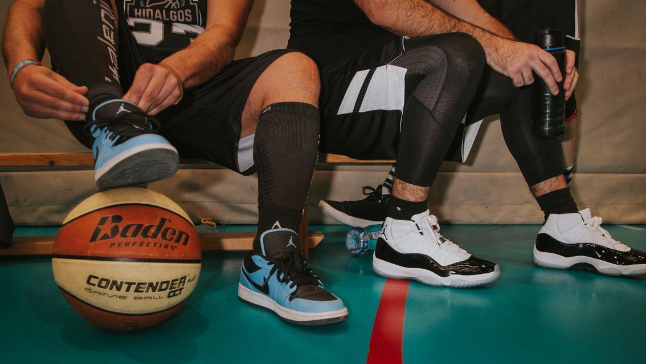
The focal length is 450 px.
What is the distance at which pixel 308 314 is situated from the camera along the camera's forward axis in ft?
3.55

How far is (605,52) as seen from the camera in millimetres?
2886

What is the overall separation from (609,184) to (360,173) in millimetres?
1585

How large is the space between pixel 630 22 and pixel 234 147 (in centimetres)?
279

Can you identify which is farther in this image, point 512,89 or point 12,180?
point 12,180

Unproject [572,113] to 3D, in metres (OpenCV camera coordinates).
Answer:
(1.12, -0.31, 2.05)

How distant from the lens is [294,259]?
1.20 m

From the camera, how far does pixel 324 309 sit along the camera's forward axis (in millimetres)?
1081

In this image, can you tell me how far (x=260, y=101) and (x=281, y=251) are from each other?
466 millimetres

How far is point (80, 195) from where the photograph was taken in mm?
2709

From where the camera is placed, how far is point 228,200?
110 inches

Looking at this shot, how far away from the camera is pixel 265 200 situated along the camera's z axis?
123 centimetres

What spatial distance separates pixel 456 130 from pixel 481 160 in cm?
146

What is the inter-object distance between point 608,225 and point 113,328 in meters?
2.93

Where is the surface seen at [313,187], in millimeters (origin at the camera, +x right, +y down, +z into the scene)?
(-61, 37, 2784)

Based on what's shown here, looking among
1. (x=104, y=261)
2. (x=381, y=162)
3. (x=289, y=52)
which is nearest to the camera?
(x=104, y=261)

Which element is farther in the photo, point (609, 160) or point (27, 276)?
point (609, 160)

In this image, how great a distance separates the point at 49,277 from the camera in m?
1.56

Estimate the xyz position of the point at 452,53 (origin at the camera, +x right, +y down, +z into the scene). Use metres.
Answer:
(0.41, -0.40, 1.43)

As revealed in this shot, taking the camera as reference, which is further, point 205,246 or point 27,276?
point 205,246

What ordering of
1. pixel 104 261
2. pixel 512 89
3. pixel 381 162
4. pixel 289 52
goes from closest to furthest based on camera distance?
pixel 104 261 → pixel 289 52 → pixel 512 89 → pixel 381 162

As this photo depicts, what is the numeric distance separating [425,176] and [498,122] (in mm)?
1601

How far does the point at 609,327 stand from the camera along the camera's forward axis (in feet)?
3.81
